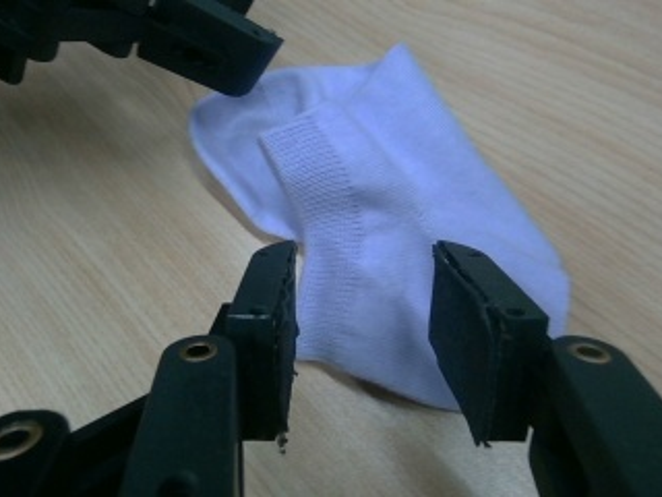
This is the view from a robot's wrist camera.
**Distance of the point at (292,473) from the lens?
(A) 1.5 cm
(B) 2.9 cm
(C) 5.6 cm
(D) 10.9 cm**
(D) 10.9 cm

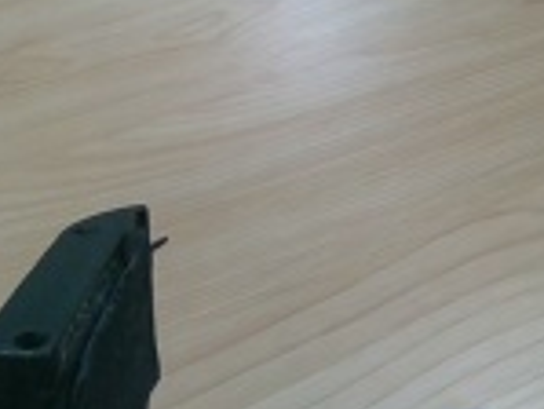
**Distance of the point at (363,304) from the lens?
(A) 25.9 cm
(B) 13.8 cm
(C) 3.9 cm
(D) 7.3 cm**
(A) 25.9 cm

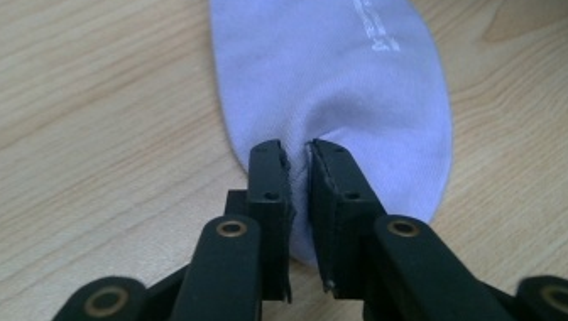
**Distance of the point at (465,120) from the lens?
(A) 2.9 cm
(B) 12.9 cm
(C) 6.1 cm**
(B) 12.9 cm

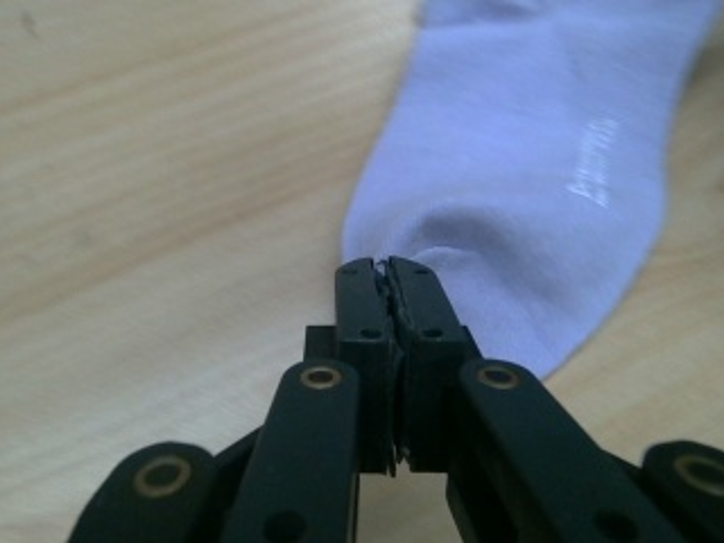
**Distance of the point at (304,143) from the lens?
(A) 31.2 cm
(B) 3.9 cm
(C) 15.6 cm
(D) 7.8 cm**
(C) 15.6 cm

